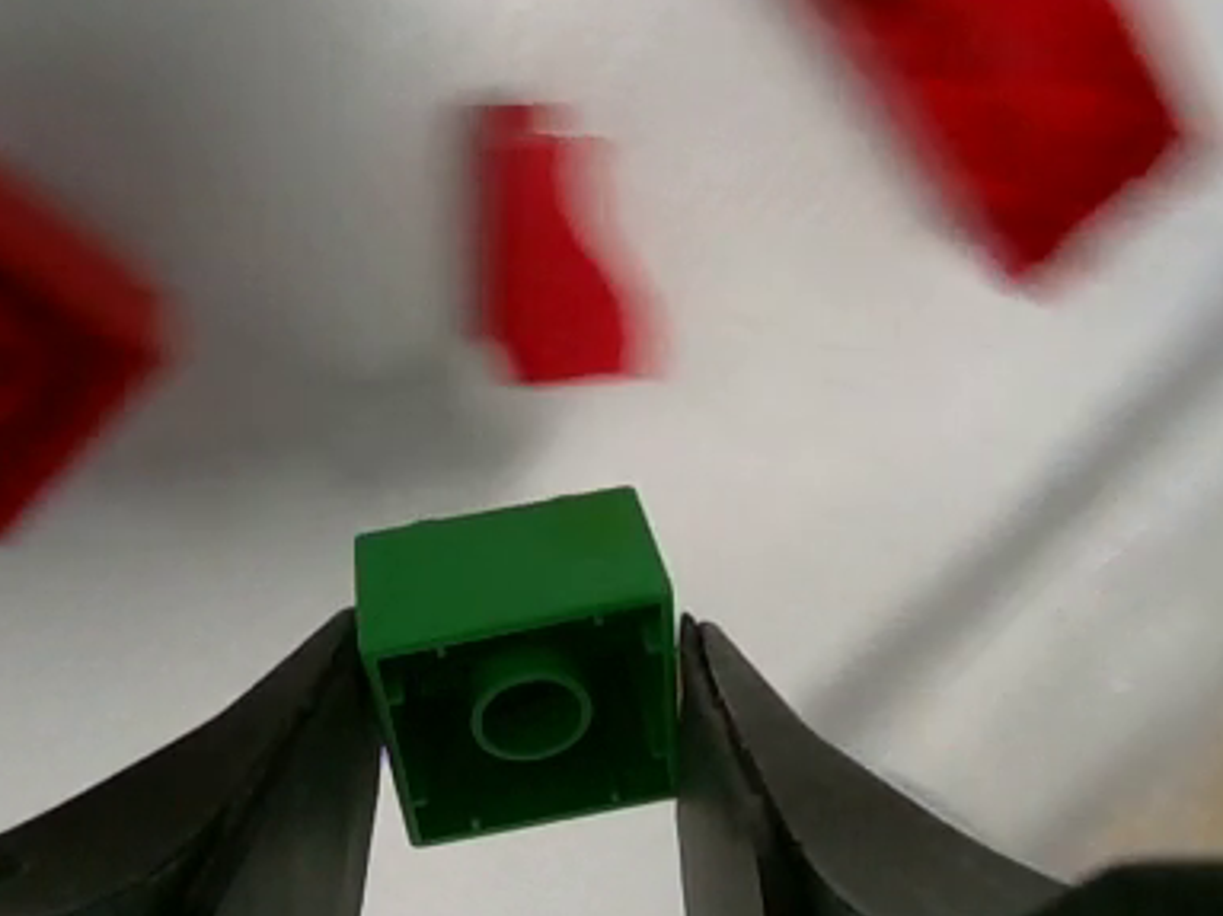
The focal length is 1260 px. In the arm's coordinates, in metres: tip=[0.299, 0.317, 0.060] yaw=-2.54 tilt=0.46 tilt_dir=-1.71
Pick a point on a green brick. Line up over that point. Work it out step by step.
Green brick: pixel (512, 582)
Going straight down, the gripper lands at: (532, 646)
Offset right in the picture ~ -0.004 m
Offset up in the picture ~ 0.015 m
Picture right, in the arm's axes = (cos(yaw), sin(yaw)) = (cos(-2.54), sin(-2.54)) = (-0.824, -0.566)
Picture up, in the arm's axes = (-sin(yaw), cos(yaw)) = (0.566, -0.824)
Move = offset right * picture right + offset up * picture up = -0.004 * (-0.824, -0.566) + 0.015 * (0.566, -0.824) = (0.012, -0.010) m
Target = tip + move = (0.299, 0.317) + (0.012, -0.010) = (0.311, 0.307) m
Distance to move = sqrt(0.012**2 + (-0.010)**2) = 0.016 m
Lined up to begin with (within 0.02 m)? 0.016 < 0.02, so yes
